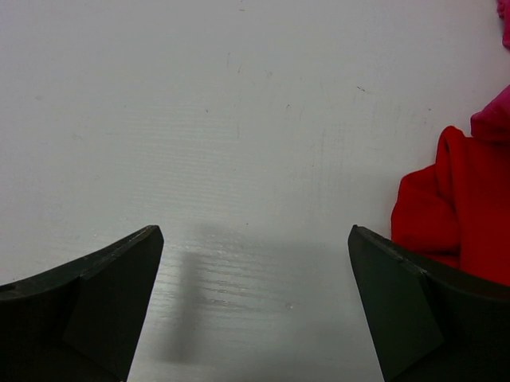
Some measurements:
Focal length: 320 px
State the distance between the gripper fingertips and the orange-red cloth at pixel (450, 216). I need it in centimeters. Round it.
Around 10 centimetres.
